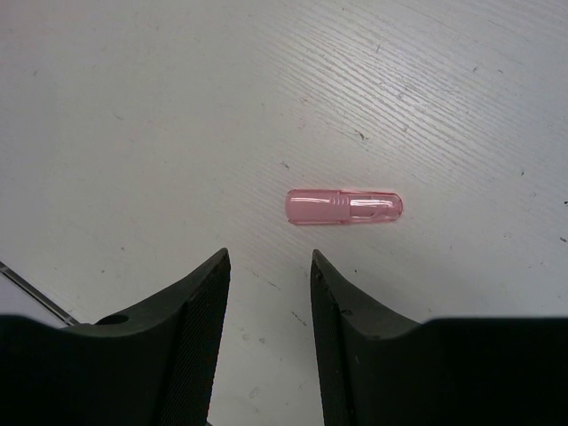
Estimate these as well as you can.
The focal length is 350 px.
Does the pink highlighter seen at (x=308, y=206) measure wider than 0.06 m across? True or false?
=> false
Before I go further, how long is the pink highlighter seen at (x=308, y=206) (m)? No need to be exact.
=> I'd say 0.09 m.
